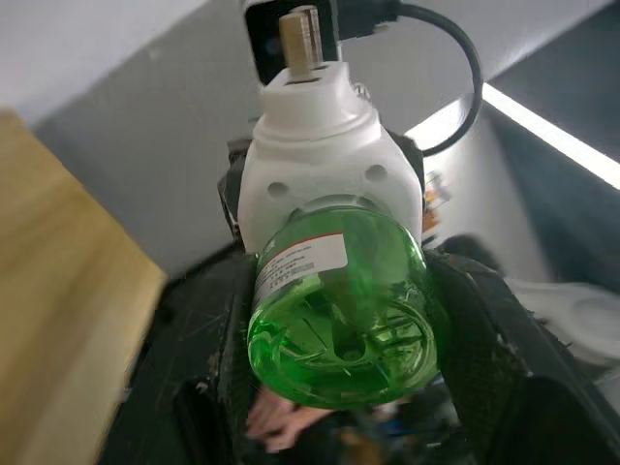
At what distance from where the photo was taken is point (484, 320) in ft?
0.22

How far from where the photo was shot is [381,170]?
101 millimetres

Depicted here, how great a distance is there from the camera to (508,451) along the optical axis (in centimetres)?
6.2

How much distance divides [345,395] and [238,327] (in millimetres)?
33

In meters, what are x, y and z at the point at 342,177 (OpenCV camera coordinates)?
(0.009, -0.014, 0.101)

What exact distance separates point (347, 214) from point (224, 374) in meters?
0.04

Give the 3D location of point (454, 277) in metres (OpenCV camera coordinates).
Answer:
(0.030, 0.009, 0.078)

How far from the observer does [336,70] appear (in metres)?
0.11

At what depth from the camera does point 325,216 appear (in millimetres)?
88

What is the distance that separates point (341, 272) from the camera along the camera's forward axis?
0.237 feet

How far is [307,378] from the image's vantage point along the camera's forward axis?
3.30 inches

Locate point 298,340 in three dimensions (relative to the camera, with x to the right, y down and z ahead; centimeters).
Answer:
(-0.2, 2.2, 7.8)

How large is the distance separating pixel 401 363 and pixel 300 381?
22 mm

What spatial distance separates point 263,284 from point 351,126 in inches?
1.82

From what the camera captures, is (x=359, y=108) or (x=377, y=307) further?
(x=359, y=108)

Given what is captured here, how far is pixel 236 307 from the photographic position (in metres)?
0.07

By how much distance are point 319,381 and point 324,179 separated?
0.05 meters

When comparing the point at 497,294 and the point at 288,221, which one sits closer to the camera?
the point at 497,294

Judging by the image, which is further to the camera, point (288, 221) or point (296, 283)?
point (288, 221)

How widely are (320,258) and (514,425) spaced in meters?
0.04

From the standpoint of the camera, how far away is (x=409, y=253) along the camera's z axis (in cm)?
8.5
